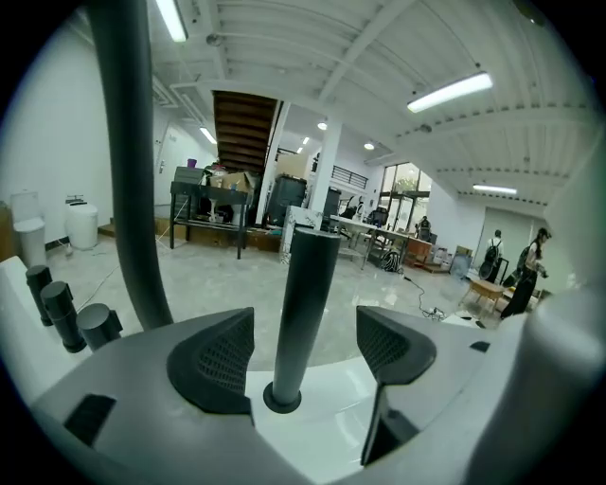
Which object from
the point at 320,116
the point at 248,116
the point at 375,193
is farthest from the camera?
the point at 375,193

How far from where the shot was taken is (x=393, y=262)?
2.569 metres

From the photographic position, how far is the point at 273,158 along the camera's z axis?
2313mm

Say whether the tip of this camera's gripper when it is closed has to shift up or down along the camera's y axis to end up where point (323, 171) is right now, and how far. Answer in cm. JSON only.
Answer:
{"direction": "up", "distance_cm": 119.7}

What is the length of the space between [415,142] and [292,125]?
5.848m

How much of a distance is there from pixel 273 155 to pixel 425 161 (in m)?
3.725

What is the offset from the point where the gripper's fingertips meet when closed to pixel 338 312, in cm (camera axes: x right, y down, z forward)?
(27.7, 58.3, 107.1)

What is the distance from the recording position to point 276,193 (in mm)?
2393

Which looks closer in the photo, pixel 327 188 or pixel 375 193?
pixel 327 188

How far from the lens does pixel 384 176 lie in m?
7.422

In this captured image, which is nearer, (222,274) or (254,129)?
(222,274)

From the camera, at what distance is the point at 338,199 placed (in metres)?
2.780

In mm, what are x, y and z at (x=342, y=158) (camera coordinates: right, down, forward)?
(2068, -4767, 7484)

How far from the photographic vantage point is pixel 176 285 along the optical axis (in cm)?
94.0

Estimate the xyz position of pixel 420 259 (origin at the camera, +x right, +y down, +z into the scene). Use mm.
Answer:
(3295, 526, 3466)

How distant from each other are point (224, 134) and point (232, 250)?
2828 millimetres

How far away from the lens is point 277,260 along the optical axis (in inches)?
80.56

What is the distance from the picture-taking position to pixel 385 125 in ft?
7.287

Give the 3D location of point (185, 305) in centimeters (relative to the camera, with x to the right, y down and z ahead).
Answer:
(-87.4, 46.6, 79.5)

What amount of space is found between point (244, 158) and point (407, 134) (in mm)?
3898

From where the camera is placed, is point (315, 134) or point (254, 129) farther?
point (315, 134)

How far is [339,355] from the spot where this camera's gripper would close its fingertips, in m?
0.936

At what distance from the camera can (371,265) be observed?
2.772m

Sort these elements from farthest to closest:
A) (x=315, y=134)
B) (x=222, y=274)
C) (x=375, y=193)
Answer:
(x=375, y=193)
(x=315, y=134)
(x=222, y=274)

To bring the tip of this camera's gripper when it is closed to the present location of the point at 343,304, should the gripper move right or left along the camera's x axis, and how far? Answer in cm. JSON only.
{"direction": "right", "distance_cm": 35.1}

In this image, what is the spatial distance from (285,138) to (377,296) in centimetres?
842.4

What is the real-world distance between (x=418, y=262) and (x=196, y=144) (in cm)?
760.8
